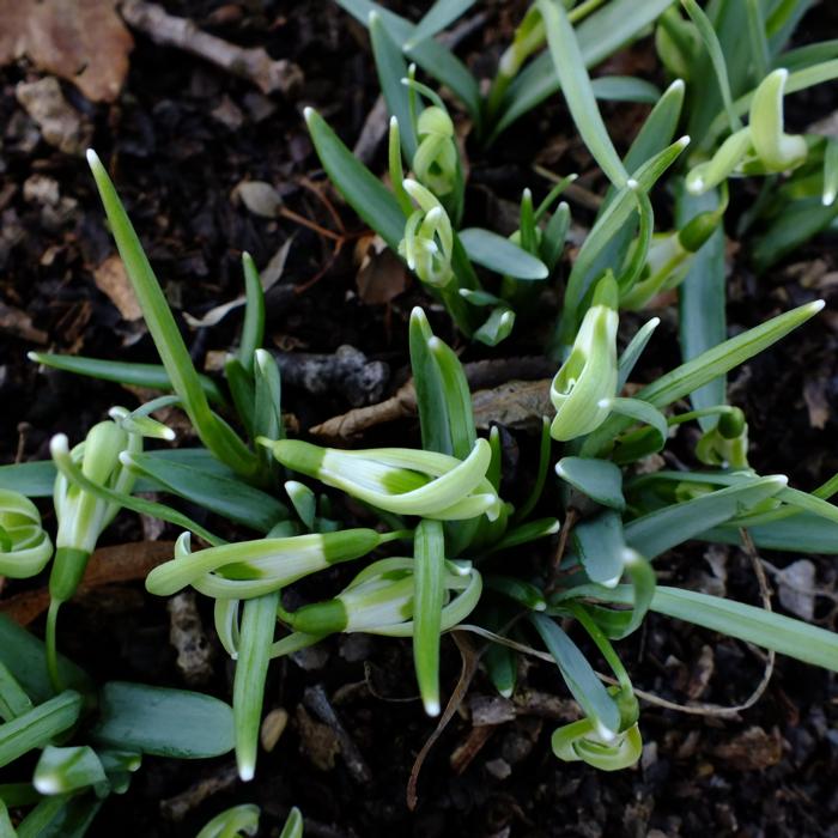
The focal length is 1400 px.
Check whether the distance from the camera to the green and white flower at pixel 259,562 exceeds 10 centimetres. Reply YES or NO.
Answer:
YES.
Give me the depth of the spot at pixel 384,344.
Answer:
The z-distance from the camera to the spot at pixel 384,344 is 22.5 centimetres.
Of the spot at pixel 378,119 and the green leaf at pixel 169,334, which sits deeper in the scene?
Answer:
Seen from the camera, of the spot at pixel 378,119 and the green leaf at pixel 169,334 the further one is the spot at pixel 378,119.
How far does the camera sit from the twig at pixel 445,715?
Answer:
Looking through the camera, the twig at pixel 445,715 is about 18.3 centimetres away.
